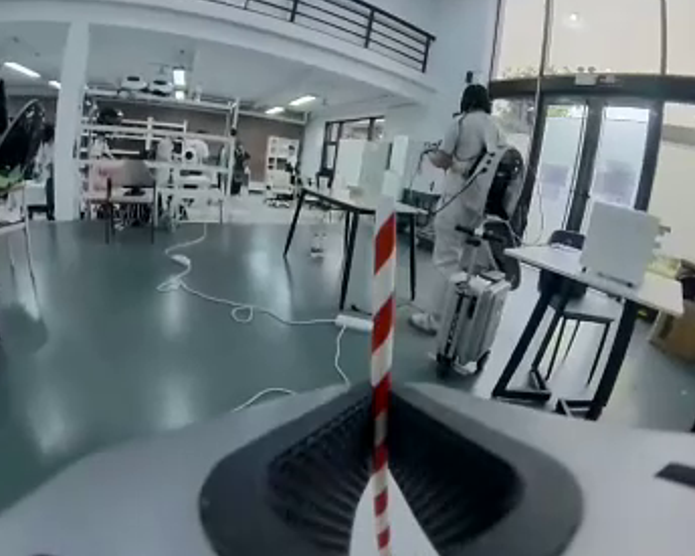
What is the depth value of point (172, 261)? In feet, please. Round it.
9
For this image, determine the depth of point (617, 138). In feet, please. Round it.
10
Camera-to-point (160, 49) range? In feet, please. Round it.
12
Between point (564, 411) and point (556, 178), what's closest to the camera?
point (564, 411)
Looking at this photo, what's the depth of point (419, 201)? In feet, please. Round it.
19
